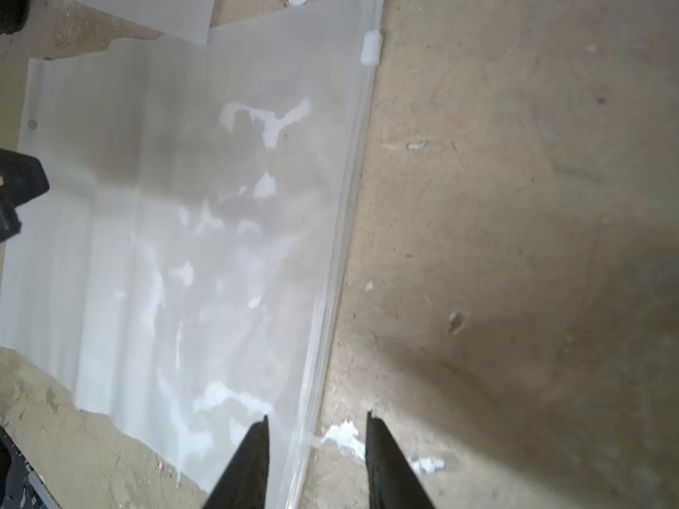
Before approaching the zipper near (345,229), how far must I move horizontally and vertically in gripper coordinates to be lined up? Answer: To center the zipper near (345,229) on the tool axis, the gripper moves 0.5 inches to the right and 1.5 inches up.
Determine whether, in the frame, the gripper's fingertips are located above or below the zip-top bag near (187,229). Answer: In the frame, the gripper's fingertips are below the zip-top bag near (187,229).
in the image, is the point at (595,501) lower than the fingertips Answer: Yes.
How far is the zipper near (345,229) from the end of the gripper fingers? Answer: Right now, the zipper near (345,229) is 3.3 inches from the gripper tips.
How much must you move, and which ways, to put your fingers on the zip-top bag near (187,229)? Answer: The move that takes the tool tip to the zip-top bag near (187,229), in its own frame, is 3.2 inches to the left, 0.8 inches up and 4.6 inches forward.
